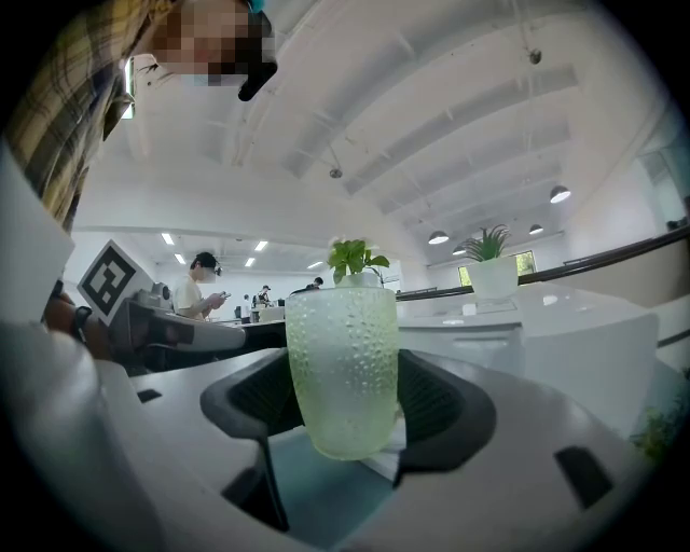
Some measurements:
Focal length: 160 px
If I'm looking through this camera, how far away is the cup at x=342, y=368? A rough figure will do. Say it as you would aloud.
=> Seven centimetres
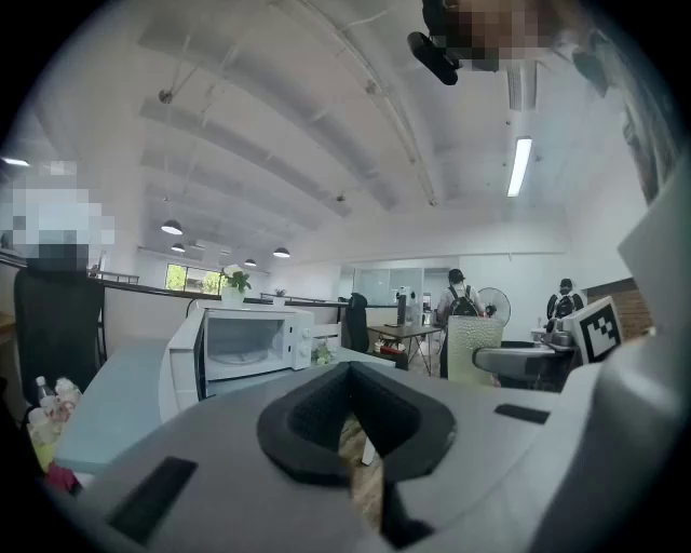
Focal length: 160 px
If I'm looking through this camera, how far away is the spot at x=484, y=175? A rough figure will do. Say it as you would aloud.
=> Two hundred seventeen centimetres
